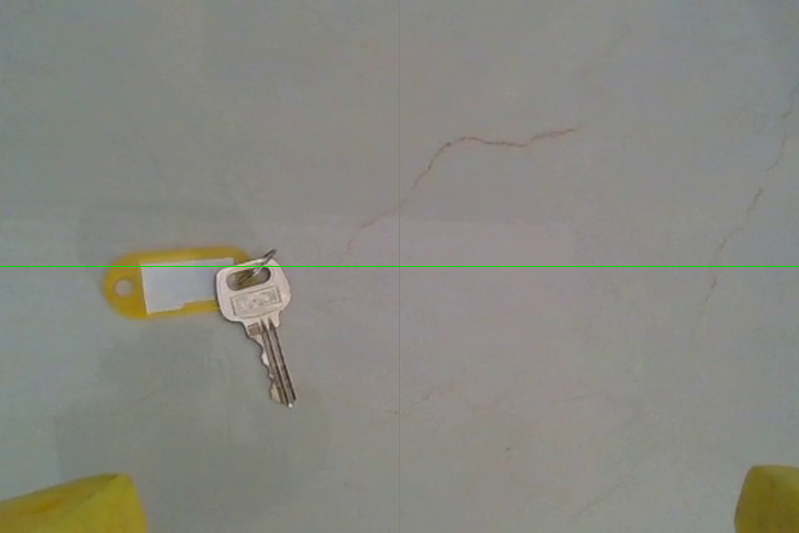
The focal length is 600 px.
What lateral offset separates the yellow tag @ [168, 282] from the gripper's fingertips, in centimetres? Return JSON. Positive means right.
{"right_cm": -8.9}
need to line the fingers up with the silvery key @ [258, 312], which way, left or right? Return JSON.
{"answer": "left"}
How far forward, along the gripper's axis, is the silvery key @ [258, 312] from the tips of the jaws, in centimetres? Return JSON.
{"answer_cm": 11.4}
